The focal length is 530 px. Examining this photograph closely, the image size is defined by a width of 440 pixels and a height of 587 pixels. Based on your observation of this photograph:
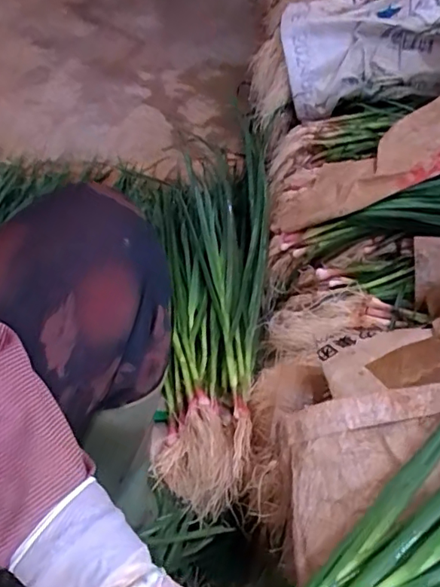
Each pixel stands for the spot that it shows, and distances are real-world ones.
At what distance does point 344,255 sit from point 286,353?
0.158 meters

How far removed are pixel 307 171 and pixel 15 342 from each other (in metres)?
0.595

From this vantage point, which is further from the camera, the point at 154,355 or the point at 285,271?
the point at 285,271

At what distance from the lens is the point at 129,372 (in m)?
0.379

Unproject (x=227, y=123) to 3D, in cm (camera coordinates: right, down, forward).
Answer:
(1.8, -38.9, 122.9)

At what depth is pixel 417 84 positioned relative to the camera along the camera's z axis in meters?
0.824

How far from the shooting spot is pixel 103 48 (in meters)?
1.547

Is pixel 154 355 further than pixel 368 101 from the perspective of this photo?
No

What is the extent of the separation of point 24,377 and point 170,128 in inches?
37.97

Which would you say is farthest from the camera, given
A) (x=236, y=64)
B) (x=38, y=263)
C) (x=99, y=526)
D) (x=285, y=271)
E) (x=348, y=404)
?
(x=236, y=64)

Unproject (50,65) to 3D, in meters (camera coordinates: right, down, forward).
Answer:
(-0.481, -0.646, 1.515)

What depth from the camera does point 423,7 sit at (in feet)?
2.537

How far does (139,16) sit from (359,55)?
107.6cm

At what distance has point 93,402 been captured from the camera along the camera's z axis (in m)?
0.379

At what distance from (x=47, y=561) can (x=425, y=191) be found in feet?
1.886

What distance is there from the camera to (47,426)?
0.314 metres

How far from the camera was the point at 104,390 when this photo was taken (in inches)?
14.87

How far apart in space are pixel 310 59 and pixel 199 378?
528 millimetres

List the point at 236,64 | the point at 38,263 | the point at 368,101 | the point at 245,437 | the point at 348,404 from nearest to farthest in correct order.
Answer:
the point at 38,263
the point at 348,404
the point at 245,437
the point at 368,101
the point at 236,64

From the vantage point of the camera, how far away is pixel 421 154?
27.20 inches

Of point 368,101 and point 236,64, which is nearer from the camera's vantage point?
point 368,101

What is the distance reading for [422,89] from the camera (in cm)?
82.3

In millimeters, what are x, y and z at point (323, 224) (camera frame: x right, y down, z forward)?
(137, -91, 708)
